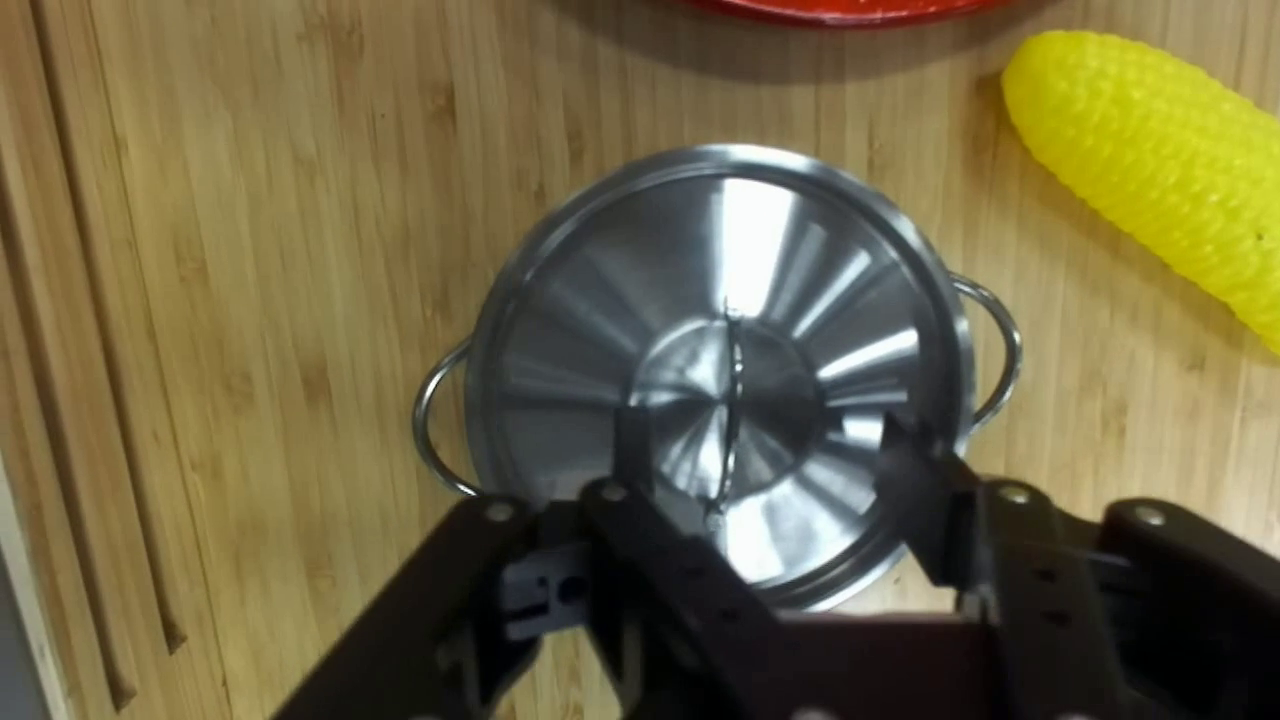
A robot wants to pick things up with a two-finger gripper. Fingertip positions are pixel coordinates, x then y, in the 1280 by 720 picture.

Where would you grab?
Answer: [[400, 410], [503, 395]]

